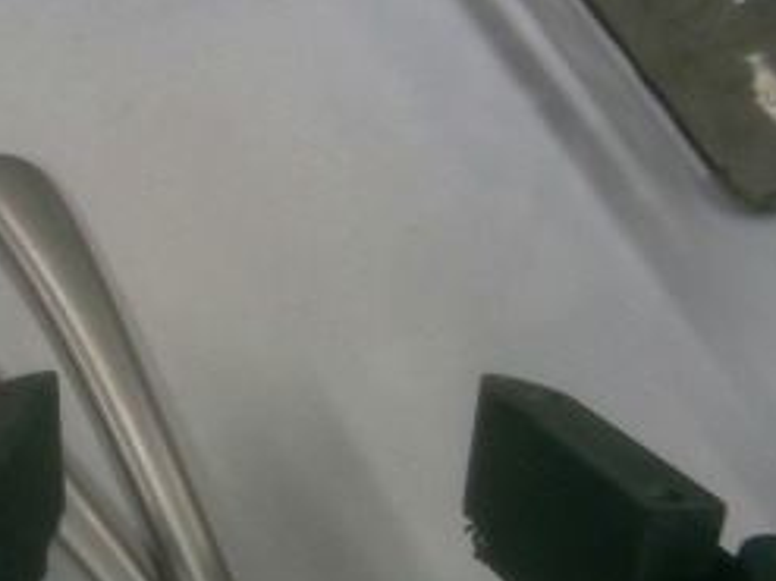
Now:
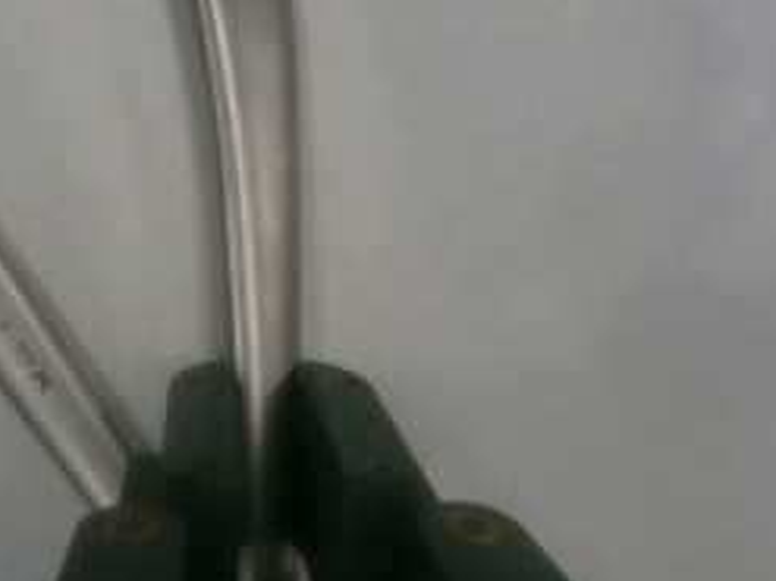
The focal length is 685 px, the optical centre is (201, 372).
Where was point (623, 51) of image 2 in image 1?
[423, 173]
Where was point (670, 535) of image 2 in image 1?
hidden
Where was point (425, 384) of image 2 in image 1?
[322, 427]
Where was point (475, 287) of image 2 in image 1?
[347, 349]
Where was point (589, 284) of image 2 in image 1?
[432, 335]
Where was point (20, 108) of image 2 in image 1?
out of view
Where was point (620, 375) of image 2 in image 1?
[471, 400]
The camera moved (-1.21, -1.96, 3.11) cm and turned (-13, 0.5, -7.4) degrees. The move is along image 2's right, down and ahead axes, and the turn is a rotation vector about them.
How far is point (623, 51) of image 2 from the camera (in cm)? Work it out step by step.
In image 1: (423, 173)
Lens distortion: small
With the camera's turn undone = (423, 173) rotated by (13, -0.5, 7.4) degrees = (473, 25)
Parallax in x = 473 - 623 = -150 px
Pixels from centre = 473 - 201 = 272 px
Depth = (focal length × move right - pixels from centre × move ahead) / parallax = (685 × (-1.21) - 272 × 3.11) / (-150) = (-828.85 - 845.92) / (-150) = -1674.77 / (-150) = 11.2 cm
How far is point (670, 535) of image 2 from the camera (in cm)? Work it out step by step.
In image 1: hidden, so can't triangulate
Depth by eye ≈ 11.0 cm
